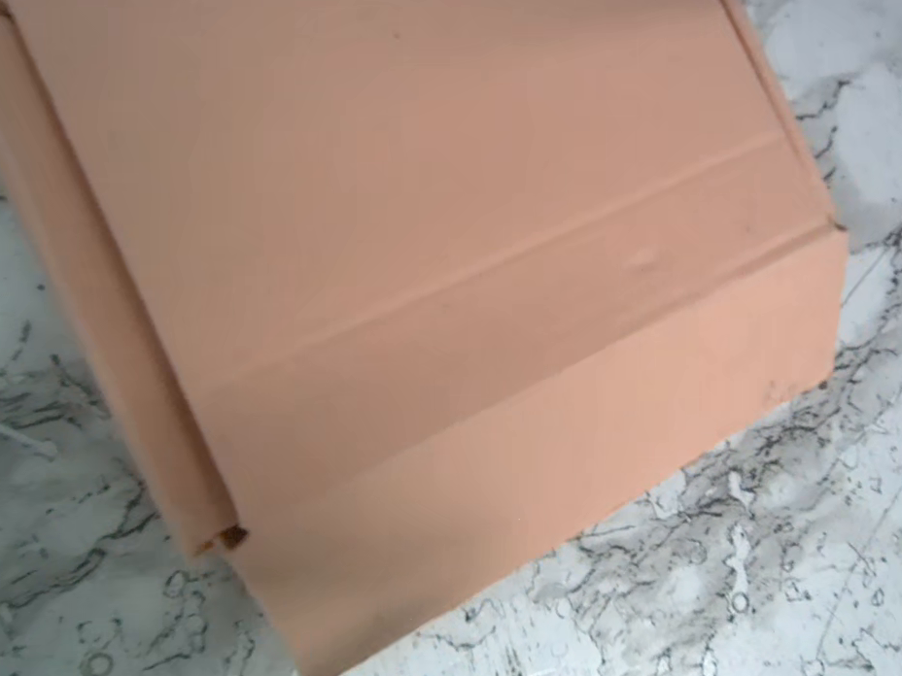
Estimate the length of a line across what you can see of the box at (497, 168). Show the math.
Physical span ≈ 15.4 cm
Edges: (93, 366), (759, 42)
Span in the image = sqrt((759 - 93)^2 + (366 - 42)^2) = 741 px
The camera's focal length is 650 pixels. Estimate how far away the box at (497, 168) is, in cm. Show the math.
Depth = focal length * physical span / span in the image = 650 * 15.4 / 741 = 13.5 cm
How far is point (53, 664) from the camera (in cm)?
14.5
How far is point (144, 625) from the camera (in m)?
0.15
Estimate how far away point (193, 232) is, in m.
0.12
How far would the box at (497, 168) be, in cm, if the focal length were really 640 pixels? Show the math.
Depth = focal length * physical span / span in the image = 640 * 15.4 / 741 = 13.3 cm
